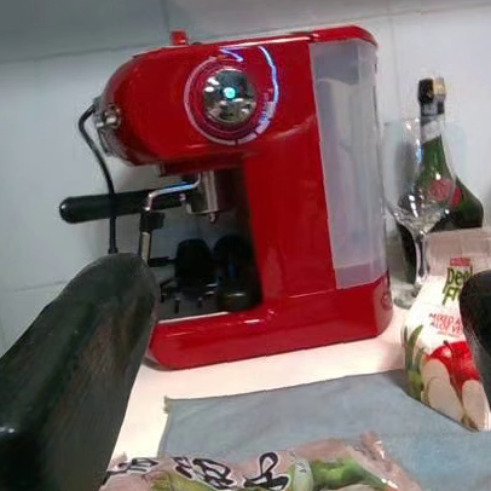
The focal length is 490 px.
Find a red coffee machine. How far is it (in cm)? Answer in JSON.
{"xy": [264, 123], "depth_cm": 41.5}
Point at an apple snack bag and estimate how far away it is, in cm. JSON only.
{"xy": [442, 371], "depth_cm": 30.7}
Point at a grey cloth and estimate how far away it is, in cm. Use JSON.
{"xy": [461, 467], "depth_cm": 25.6}
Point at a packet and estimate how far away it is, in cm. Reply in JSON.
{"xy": [329, 483], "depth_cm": 21.7}
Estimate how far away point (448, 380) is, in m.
0.30
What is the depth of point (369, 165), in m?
0.46
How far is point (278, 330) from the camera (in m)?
0.45
